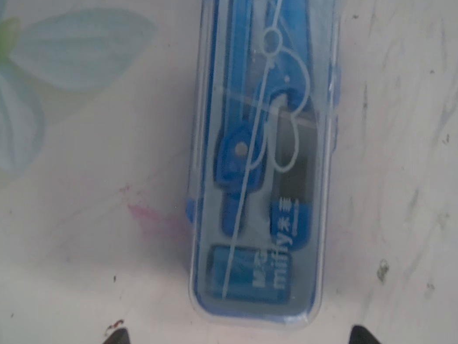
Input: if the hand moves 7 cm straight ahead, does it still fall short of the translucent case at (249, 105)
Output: No
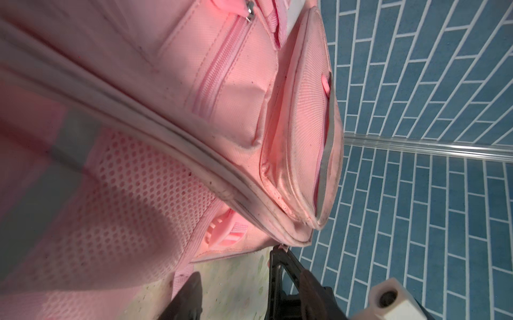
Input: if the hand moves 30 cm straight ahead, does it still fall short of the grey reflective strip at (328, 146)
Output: No
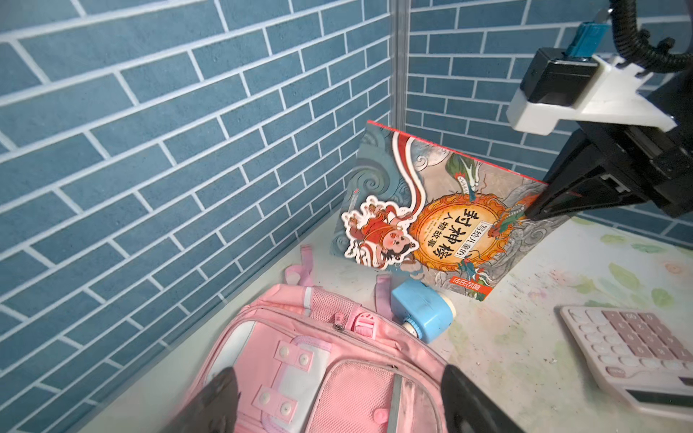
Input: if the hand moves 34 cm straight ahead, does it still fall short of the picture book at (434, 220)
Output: No
